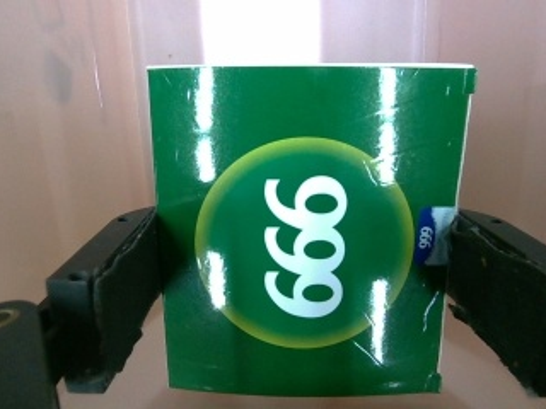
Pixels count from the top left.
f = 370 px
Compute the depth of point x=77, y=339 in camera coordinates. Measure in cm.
6.5 cm
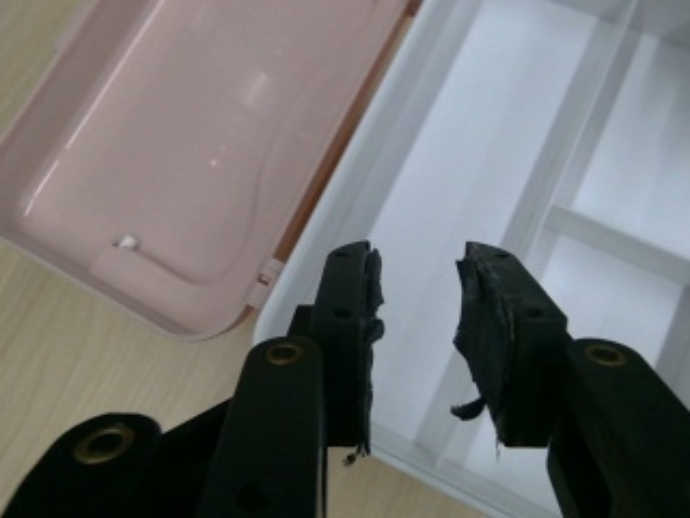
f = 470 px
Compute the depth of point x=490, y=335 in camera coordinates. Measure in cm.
8.5 cm
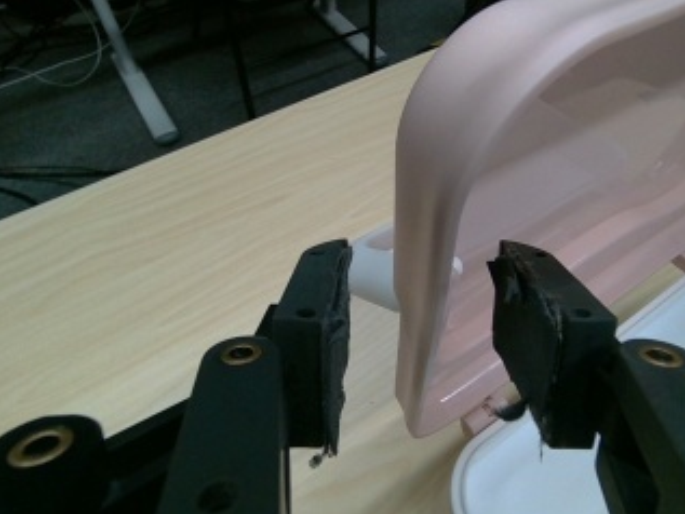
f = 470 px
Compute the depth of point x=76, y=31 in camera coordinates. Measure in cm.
179.9 cm
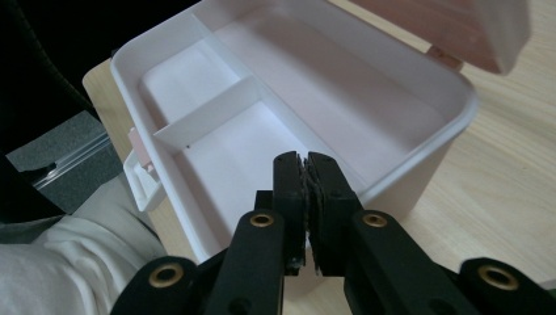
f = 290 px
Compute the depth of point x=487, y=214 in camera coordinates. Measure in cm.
22.8 cm
